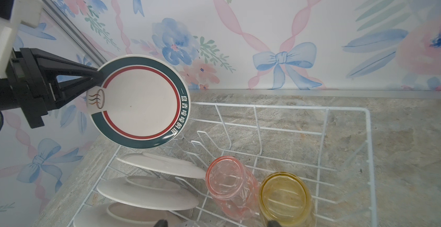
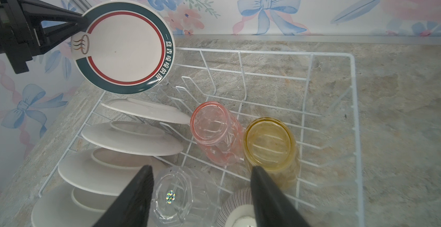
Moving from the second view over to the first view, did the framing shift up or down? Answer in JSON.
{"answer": "up"}
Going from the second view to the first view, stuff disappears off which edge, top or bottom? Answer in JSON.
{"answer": "bottom"}
